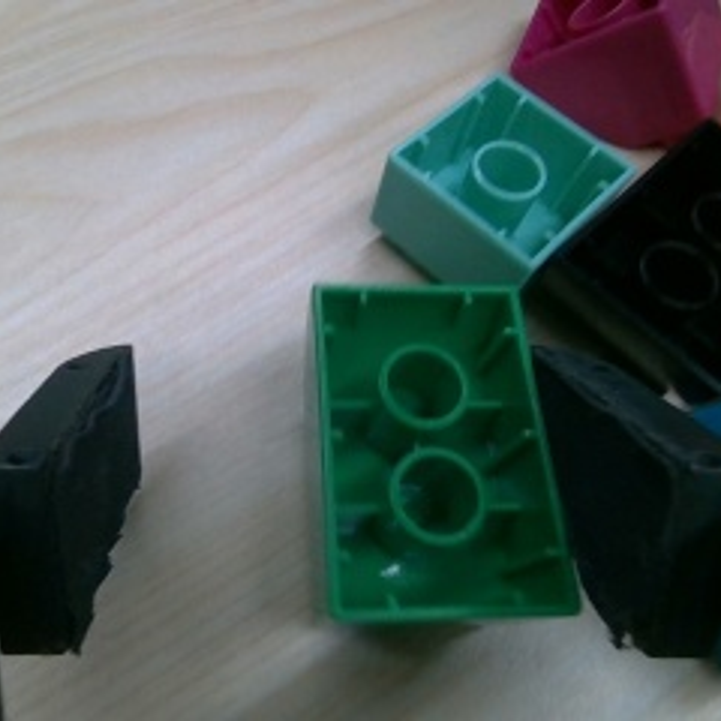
Edge to edge, the green toy brick at x=500, y=175 spans 37 millimetres.
